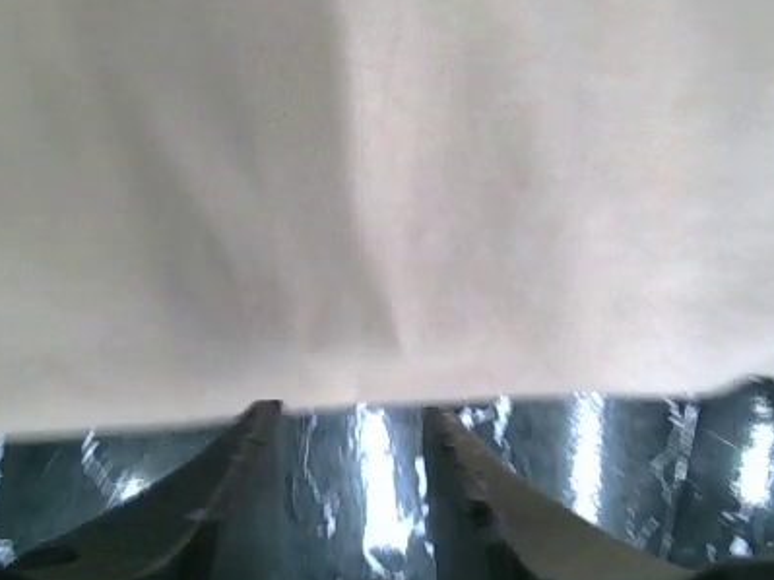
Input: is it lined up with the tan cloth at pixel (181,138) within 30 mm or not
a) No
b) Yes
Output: a
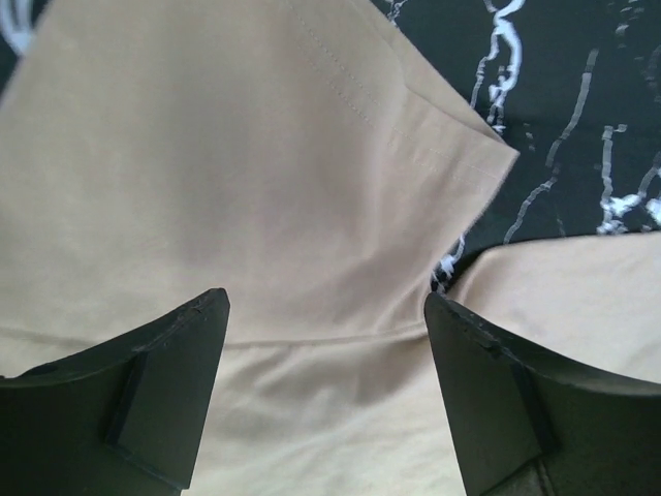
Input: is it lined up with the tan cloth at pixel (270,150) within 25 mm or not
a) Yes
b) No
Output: b
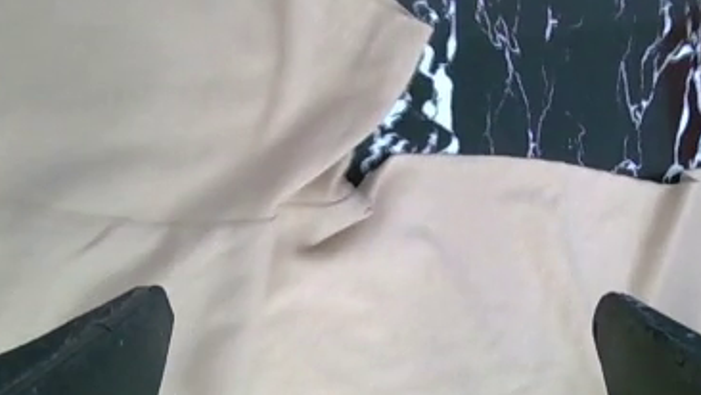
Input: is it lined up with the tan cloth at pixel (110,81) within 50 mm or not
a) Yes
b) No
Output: b
